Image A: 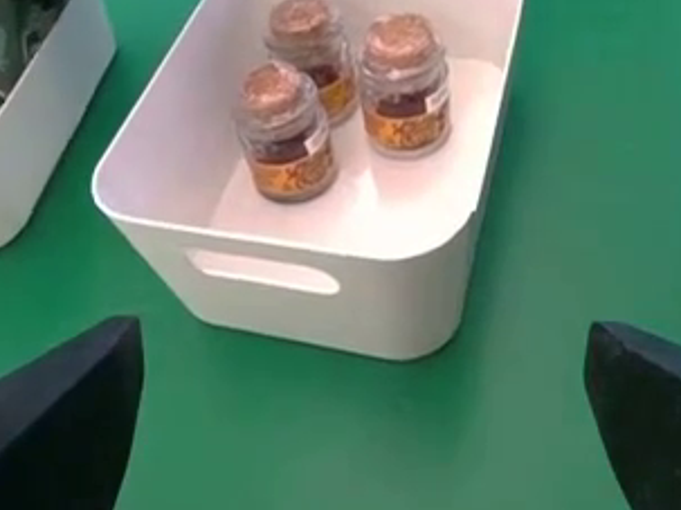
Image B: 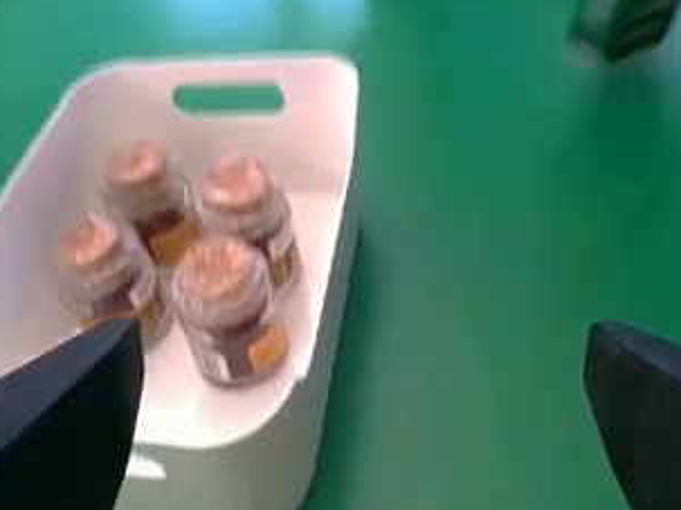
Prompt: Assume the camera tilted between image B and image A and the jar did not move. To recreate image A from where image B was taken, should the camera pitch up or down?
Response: down

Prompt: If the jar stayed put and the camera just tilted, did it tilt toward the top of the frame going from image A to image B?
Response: yes

